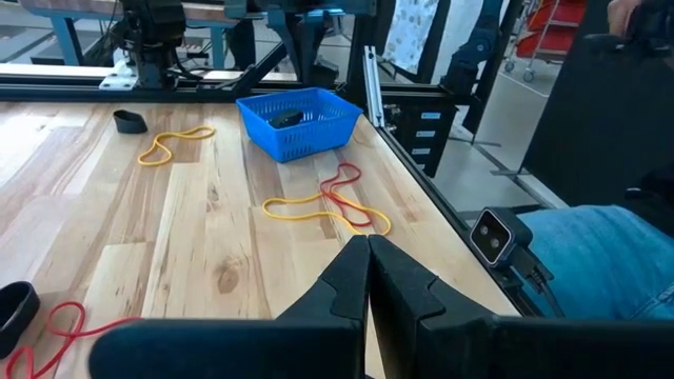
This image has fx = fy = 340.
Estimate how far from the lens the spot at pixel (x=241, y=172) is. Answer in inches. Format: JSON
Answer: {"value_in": 17.3}
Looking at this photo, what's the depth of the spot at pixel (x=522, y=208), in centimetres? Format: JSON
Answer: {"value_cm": 190.2}
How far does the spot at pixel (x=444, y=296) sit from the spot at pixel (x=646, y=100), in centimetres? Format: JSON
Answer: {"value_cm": 192.0}
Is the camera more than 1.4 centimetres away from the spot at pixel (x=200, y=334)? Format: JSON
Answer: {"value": true}
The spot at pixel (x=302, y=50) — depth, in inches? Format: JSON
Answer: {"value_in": 16.8}
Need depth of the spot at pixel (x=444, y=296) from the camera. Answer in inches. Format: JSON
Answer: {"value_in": 2.6}
